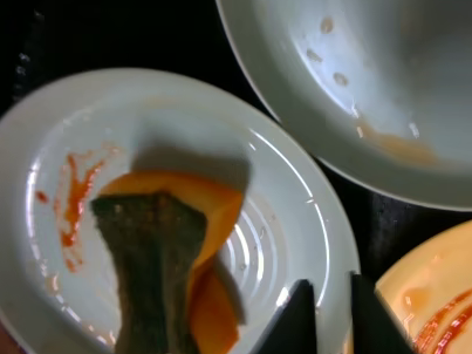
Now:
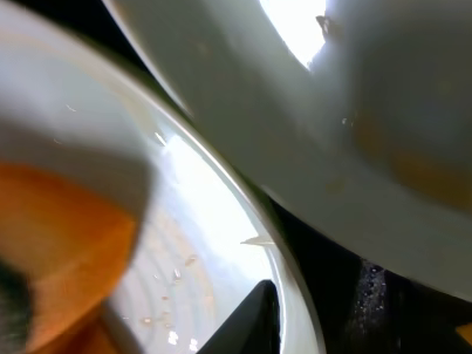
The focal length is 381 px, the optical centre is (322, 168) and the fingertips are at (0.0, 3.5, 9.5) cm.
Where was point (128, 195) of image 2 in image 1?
[237, 180]
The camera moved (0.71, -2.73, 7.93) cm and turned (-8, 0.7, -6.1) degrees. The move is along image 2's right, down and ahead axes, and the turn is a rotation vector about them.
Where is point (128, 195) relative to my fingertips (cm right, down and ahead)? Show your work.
In image 1: (237, 180)
Lens distortion: small
Without the rotation = (237, 180) rotated by (8, -0.7, 6.1) degrees = (234, 117)
Shift in x = 234 - 128 = 106 px
Pixels from centre = 234 - 322 = -88 px
Depth = (focal length × move right - pixels from centre × move ahead) / shift = (381 × 0.71 - (-88) × 7.93) / 106 = (270.51 - (-697.84)) / 106 = 968.35 / 106 = 9.1 cm
Right of the camera = (x - centre x) × depth / focal length = (128 - 322) × 9.1 / 381 = -4.6 cm
Down from the camera = (y - centre y) × depth / focal length = (195 - 168) × 9.1 / 381 = 0.6 cm
Offset = (right, down, depth) - fingertips = (-4.6, 0.6, 9.1) - (0.0, 3.5, 9.5) = (-4.6, -2.9, -0.4) cm
Between the fingers? no
